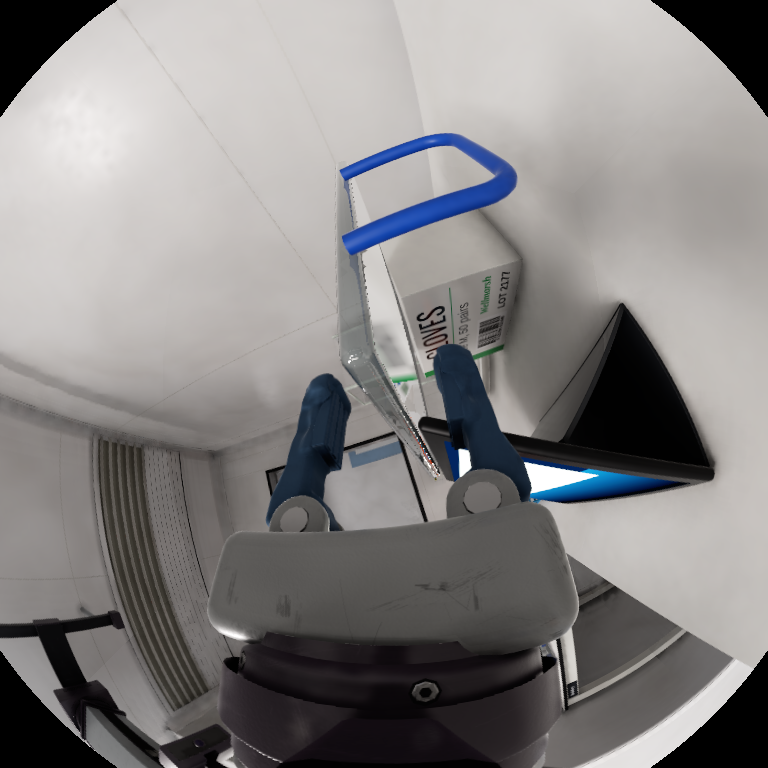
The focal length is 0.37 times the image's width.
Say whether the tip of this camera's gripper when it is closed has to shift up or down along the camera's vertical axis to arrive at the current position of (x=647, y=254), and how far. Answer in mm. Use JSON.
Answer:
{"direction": "up", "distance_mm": 78}

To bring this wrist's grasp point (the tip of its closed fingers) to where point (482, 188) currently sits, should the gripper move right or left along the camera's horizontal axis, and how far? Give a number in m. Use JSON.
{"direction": "right", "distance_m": 0.036}

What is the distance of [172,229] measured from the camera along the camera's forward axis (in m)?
0.387

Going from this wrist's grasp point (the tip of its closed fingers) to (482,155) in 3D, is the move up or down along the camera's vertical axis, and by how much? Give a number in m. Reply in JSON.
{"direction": "up", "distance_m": 0.111}

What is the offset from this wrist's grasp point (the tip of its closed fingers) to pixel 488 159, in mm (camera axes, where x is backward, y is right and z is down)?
(26, 47, -105)

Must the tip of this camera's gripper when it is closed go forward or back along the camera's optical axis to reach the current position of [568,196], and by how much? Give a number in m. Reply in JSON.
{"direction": "forward", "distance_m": 0.027}

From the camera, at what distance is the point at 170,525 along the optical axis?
117.3 cm

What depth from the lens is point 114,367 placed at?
637 mm

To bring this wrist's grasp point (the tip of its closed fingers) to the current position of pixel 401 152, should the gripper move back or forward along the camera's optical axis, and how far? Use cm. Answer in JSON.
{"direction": "forward", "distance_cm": 1.9}

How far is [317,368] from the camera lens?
1.130m

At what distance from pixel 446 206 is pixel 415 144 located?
101 millimetres

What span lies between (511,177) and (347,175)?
0.117 metres

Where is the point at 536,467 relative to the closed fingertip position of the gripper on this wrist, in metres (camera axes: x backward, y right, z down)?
(-0.025, 0.090, 0.052)

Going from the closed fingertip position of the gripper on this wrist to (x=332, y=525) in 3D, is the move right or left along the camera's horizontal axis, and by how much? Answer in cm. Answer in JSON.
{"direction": "left", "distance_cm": 1.7}

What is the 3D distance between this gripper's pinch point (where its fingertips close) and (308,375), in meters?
1.088

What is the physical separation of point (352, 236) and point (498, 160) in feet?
0.257

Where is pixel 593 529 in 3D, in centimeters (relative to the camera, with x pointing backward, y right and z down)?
(-26.7, 28.0, 19.4)

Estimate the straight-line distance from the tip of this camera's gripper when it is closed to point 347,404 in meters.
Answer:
0.021

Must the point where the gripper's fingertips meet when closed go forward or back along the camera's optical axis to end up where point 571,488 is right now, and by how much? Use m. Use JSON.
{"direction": "forward", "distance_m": 0.067}

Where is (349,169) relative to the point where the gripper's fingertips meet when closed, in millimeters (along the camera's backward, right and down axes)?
(-28, -26, -144)
